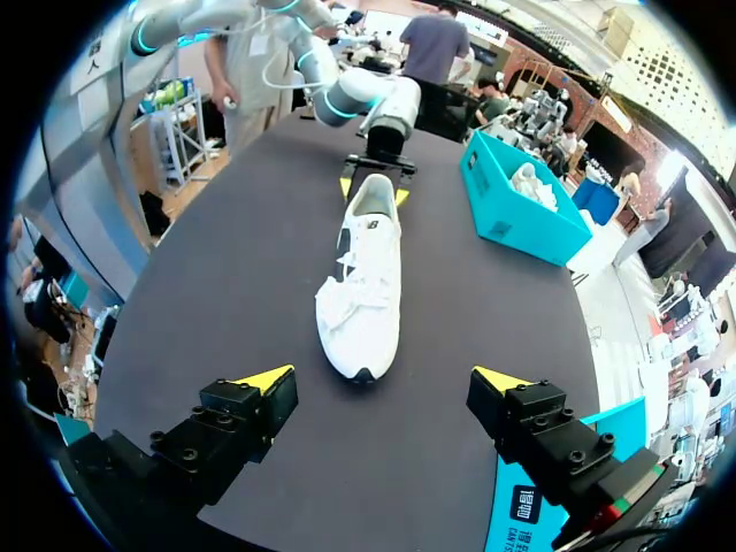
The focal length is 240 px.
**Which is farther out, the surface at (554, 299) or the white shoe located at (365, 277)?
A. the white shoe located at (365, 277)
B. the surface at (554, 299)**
B. the surface at (554, 299)

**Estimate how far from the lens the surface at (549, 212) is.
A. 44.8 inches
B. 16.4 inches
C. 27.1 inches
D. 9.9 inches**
B. 16.4 inches

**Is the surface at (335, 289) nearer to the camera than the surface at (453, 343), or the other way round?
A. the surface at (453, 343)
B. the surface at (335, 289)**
B. the surface at (335, 289)

